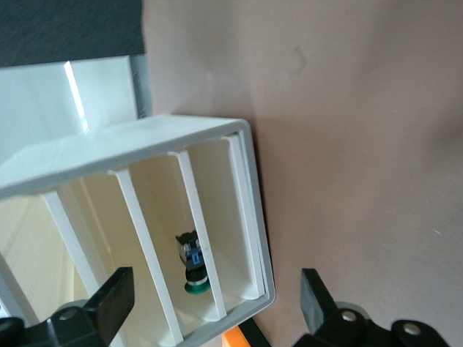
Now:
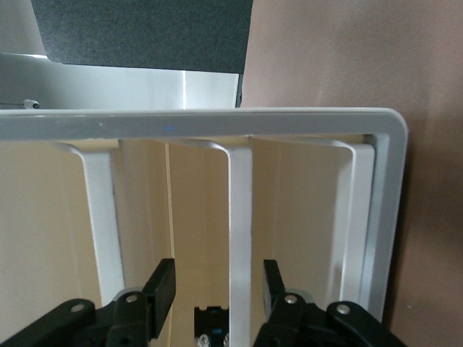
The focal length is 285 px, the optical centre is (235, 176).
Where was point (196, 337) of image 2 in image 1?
[182, 245]
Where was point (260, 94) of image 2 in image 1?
[169, 96]
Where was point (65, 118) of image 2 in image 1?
[107, 159]
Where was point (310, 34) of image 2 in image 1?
[196, 65]
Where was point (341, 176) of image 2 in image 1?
[229, 150]
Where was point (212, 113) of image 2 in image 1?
[167, 140]
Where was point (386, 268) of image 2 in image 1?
[257, 185]
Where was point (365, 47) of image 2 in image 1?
[226, 82]
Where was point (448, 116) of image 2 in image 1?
[261, 118]
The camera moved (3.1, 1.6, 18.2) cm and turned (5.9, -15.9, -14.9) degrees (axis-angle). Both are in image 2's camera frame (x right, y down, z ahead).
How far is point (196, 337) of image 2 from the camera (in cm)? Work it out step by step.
Match in image 1: (182, 245)
Lens distortion: small
Corrected for the turn = (182, 245) rotated by (-5.9, 15.9, 14.9) degrees = (241, 269)
Disparity in y = 269 - 337 = -68 px
Pixels from centre = 269 - 176 = 93 px
Depth = (focal length * move down - pixels from centre * move ahead) / disparity = (285 * 1.6 - 93 * 18.2) / (-68) = (456 - 1692.6) / (-68) = -1236.6 / (-68) = 18.2 cm
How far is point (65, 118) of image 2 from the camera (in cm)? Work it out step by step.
Match in image 1: (107, 159)
Lens distortion: small
Corrected for the turn = (107, 159) rotated by (-5.9, 15.9, 14.9) degrees = (197, 168)
Disparity in x = 197 - 65 = 132 px
Pixels from centre = 197 - 235 = -38 px
Depth = (focal length * move right - pixels from centre * move ahead) / disparity = (285 * 3.1 - (-38) * 18.2) / 132 = (883.5 - (-691.6)) / 132 = 1575.1 / 132 = 11.9 cm
